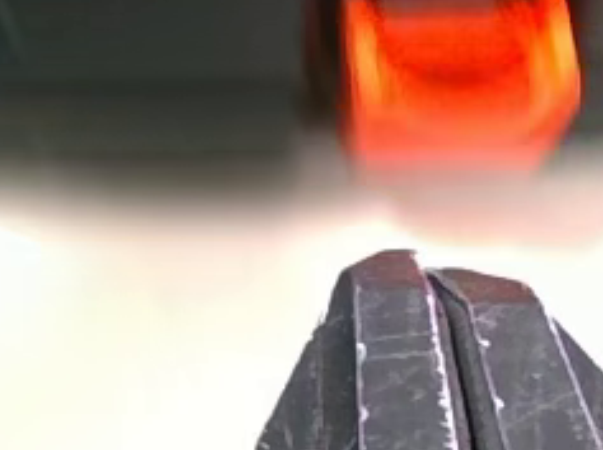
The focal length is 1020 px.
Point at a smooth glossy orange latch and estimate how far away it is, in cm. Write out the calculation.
Pixel: (464, 77)
Opposite edges: (346, 81), (578, 72)
Apparent span = sqrt((578 - 346)^2 + (81 - 72)^2) = 232 px
Actual span ≈ 3.2 cm
Distance from the camera = focal length * actual span / apparent span = 1020 * 3.2 / 232 = 14.1 cm
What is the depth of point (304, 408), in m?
0.074
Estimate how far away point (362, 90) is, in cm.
13.7
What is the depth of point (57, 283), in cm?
16.2
